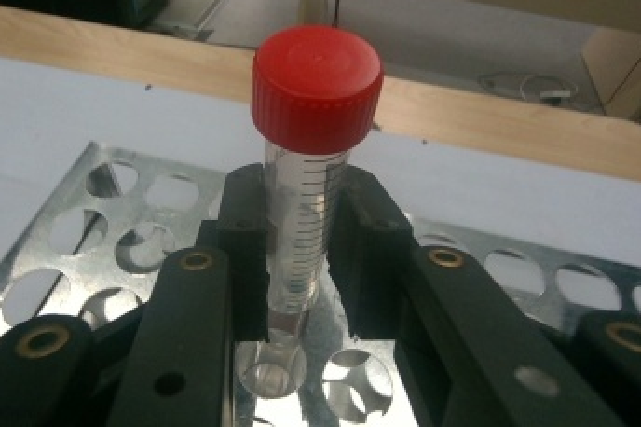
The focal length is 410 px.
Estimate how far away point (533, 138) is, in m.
0.320
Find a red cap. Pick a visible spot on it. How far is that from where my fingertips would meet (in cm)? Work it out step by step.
Where the fingertips would meet: at (299, 226), depth ≈ 11.2 cm
Red cap: at (315, 68), depth ≈ 5.6 cm
Forward = object depth - fingertip depth = 5.6 - 11.2 = -5.6 cm
Right of the fingertips ≈ -0.2 cm
Down from the fingertips ≈ -2.5 cm
Distance = sqrt(forward^2 + right^2 + down^2) = sqrt((-5.6)^2 + (-0.2)^2 + (-2.5)^2) = 6.1 cm
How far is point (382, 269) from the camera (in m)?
0.076
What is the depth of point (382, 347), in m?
0.111
